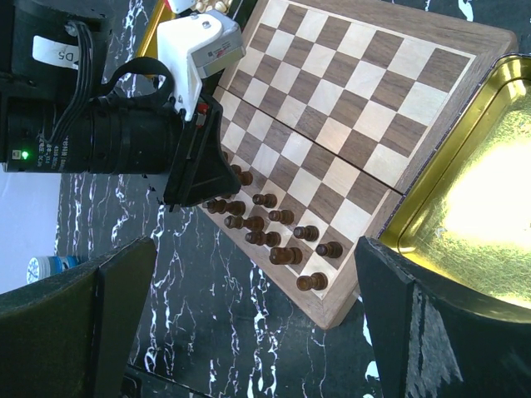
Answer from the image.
What's the fingertip-to-target distance if the target is the gold tray at (x=508, y=221)? Answer: Approx. 22.2 cm
Where does the dark pawn at (x=329, y=250) sit laterally compared with the fingertips? Answer: Right by 5.9 cm
gripper has to go right for the board at (x=343, y=93)? Write 1 for yes and 0 for no. Answer: 1
how much further forward from the fingertips to the dark pawn at (x=329, y=250) Answer: Approx. 8.8 cm
